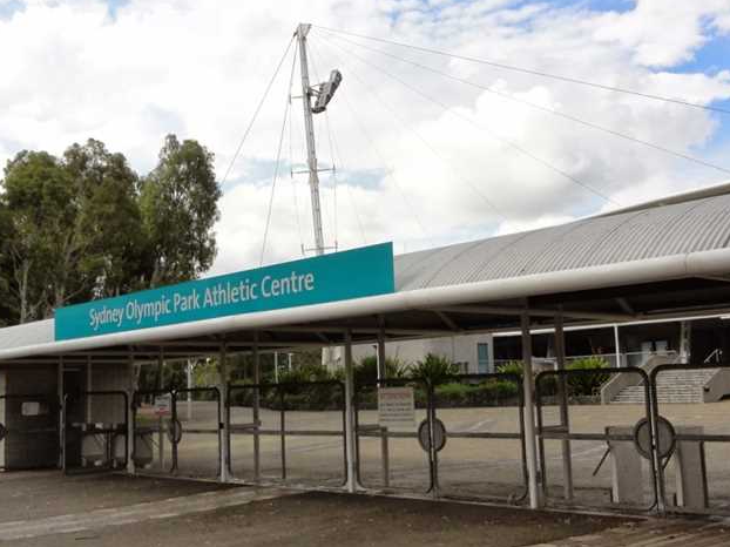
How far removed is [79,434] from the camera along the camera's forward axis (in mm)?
19637

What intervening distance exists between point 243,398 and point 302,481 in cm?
2349

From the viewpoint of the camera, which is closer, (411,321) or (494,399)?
(411,321)

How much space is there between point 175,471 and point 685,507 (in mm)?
10259

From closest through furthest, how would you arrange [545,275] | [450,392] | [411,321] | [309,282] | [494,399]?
[545,275] < [309,282] < [411,321] < [494,399] < [450,392]

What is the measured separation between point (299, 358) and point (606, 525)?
41840mm

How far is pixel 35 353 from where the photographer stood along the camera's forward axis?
57.2 feet

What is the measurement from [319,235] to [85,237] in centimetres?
1307

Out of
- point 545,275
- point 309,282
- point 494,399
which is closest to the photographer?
point 545,275

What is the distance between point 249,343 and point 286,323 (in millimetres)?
5011

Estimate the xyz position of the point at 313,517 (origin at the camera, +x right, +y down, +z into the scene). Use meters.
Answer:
(-0.63, 3.02, 11.34)

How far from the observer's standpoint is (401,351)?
4587 cm

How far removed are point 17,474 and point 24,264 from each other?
22.9 meters

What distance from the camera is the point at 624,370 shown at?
10.3 meters

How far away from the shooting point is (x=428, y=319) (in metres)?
14.1

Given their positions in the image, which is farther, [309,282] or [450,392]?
[450,392]

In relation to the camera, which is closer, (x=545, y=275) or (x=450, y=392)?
(x=545, y=275)

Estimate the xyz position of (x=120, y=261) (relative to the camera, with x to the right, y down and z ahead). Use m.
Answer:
(-11.97, -0.60, 44.30)

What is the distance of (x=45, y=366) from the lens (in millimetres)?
20763

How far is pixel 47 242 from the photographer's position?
133 ft

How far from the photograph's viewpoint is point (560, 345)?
501 inches

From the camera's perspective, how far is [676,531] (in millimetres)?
9283

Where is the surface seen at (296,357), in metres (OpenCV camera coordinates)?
(-3.96, 4.84, 52.50)
